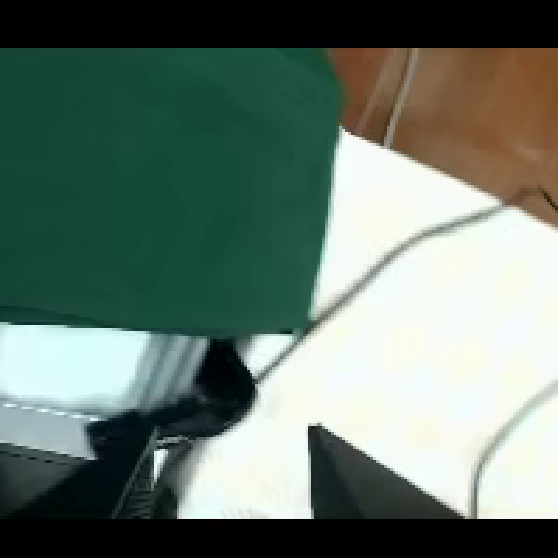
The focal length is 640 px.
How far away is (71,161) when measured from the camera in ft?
1.127

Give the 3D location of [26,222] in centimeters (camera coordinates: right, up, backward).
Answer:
(-13.5, 3.0, -33.8)

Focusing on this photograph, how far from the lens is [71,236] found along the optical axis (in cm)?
35.5

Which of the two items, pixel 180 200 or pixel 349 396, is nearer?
pixel 180 200

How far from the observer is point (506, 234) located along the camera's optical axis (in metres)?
0.548

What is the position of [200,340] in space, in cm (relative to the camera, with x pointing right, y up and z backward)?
(-5.4, -4.3, -43.9)

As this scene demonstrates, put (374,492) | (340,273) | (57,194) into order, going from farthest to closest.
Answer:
(340,273) → (57,194) → (374,492)

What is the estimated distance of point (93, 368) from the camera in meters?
0.406

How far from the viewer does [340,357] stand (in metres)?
0.511

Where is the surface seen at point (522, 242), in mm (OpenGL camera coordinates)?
(204, 30, -561)

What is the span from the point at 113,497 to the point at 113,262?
0.814 ft

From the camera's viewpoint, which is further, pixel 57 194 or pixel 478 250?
pixel 478 250

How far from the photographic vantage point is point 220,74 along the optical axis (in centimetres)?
36.9

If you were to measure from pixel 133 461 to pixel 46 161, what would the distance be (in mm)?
225

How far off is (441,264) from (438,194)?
2.34 inches

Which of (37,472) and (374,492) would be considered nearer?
(374,492)

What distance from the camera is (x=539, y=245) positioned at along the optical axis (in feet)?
1.877

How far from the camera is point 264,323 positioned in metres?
0.447

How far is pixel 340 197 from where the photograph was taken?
45.7cm

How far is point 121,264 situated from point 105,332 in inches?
2.07

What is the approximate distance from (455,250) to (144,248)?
26.5 cm

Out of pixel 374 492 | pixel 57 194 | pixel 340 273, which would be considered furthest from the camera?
pixel 340 273

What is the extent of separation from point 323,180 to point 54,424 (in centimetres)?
24.1
